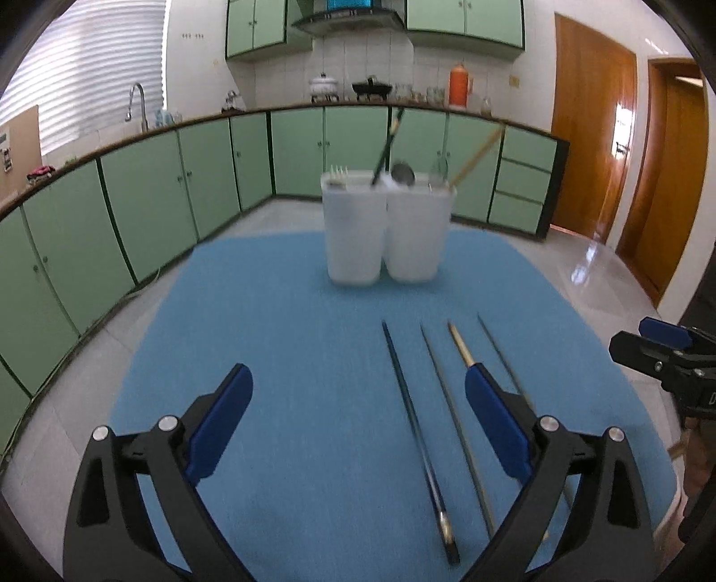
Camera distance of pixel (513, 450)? Somewhere near 2.6 in.
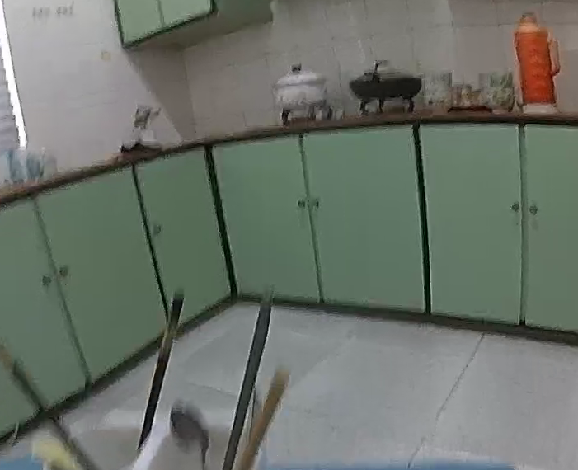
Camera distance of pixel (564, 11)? Somewhere near 68.5 in.
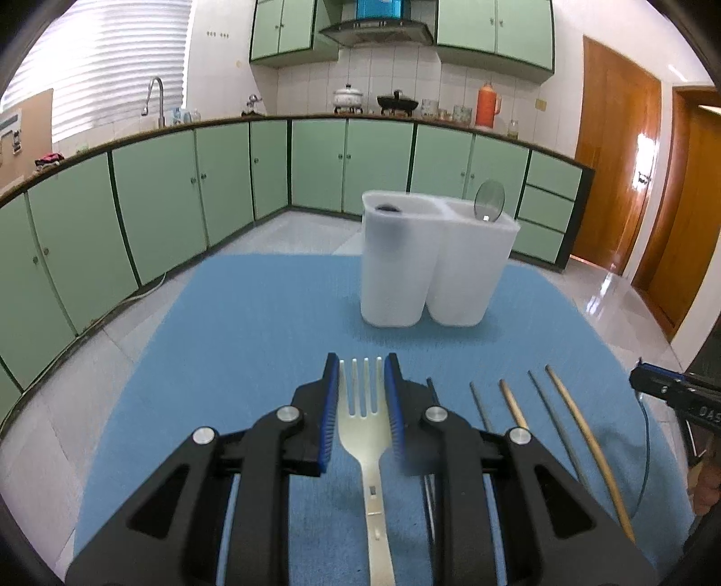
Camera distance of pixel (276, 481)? Somewhere near 2.1 in.
